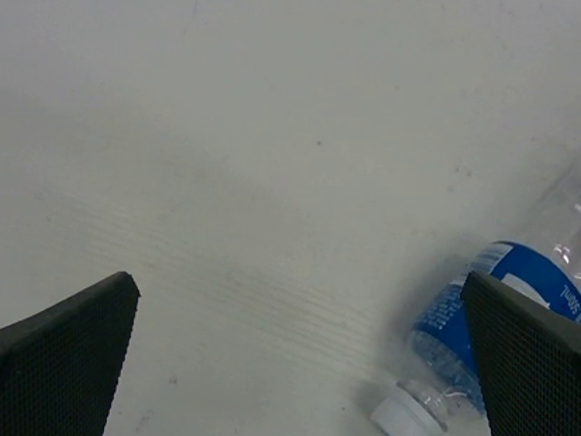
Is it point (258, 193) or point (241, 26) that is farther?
point (241, 26)

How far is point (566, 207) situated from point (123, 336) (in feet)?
0.916

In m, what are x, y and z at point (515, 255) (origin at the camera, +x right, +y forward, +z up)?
(0.112, 0.267, -0.019)

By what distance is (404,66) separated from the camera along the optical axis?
34.4 cm

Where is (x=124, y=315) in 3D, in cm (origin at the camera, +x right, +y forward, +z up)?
(-4.6, 15.5, -2.7)

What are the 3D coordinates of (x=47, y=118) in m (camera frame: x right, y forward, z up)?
(-0.130, 0.302, 0.053)

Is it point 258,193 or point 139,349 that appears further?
point 258,193

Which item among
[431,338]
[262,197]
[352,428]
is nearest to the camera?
[431,338]

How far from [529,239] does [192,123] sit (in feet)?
0.674

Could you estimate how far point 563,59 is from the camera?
366mm

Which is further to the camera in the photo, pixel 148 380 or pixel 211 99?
pixel 211 99

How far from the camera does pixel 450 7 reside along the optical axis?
36.2 centimetres

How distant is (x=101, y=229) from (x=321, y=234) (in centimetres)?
11.7

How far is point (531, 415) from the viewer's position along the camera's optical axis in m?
0.091

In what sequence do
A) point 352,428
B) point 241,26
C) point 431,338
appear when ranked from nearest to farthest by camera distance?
point 431,338, point 352,428, point 241,26

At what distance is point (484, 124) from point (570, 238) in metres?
0.089

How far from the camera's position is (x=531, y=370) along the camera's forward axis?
89 mm

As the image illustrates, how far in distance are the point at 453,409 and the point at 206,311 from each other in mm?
141

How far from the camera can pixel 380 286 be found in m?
0.305

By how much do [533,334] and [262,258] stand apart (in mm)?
214

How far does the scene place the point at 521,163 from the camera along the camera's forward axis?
339 millimetres

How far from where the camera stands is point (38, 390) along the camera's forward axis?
11.2cm

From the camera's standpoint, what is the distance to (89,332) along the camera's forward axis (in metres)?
0.135
